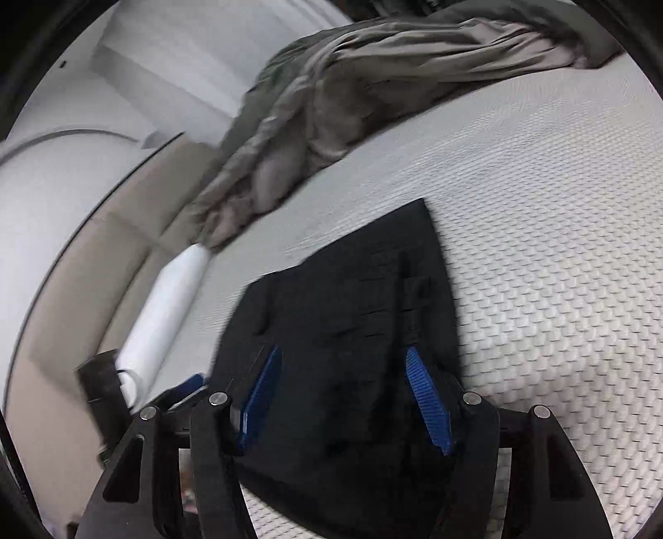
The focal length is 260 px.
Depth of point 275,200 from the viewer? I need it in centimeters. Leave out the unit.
71.3
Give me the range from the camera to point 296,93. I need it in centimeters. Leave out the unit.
47.3
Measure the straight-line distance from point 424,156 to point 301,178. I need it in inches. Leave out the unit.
16.7
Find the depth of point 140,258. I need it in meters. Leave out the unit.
1.165
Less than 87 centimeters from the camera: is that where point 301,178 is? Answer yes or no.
yes
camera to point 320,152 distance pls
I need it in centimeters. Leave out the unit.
63.5
